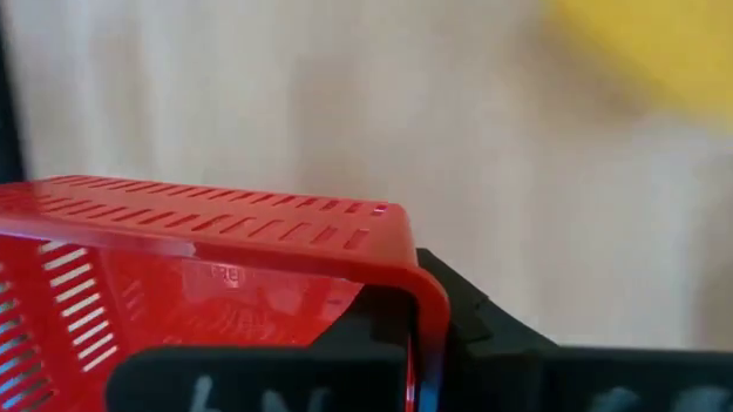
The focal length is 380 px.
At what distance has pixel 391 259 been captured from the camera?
7.5 centimetres

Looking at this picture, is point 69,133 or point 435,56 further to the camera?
point 69,133

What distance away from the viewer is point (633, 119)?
0.219 m

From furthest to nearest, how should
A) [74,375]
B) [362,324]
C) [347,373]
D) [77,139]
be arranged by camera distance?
[77,139]
[74,375]
[362,324]
[347,373]

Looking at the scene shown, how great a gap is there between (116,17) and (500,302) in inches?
12.05

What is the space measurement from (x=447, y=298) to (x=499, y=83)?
0.187 metres

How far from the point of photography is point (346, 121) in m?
0.235

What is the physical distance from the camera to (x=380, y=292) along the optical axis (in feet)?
0.253

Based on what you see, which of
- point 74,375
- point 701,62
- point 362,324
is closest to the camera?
point 362,324

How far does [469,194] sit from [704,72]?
0.148 meters

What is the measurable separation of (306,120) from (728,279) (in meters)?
0.273

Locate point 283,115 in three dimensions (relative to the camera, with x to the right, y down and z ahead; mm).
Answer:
(-52, -57, 238)

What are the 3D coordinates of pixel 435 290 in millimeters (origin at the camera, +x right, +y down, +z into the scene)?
(13, 16, 72)

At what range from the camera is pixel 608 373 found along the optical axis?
0.034 meters

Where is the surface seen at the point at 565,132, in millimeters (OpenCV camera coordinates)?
(119, -44, 223)

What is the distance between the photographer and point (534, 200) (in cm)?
22.9

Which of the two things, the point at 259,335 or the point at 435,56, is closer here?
the point at 259,335

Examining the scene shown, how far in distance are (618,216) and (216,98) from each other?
259mm

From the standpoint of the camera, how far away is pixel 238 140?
0.796 ft

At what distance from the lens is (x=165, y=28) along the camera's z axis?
24.1 cm

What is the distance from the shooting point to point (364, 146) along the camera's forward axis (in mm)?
235

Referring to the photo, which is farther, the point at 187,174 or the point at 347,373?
the point at 187,174

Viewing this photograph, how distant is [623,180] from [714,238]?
6.5cm
